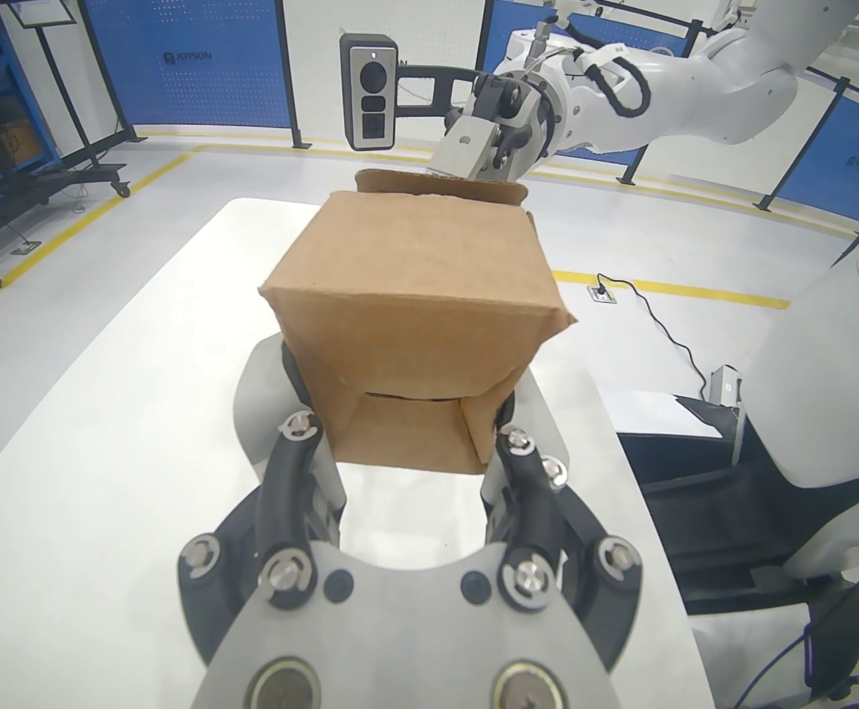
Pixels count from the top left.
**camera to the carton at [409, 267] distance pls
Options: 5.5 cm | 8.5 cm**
8.5 cm

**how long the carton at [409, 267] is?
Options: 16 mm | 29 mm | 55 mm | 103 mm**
103 mm

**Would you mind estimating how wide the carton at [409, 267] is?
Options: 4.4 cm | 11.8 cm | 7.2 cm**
7.2 cm

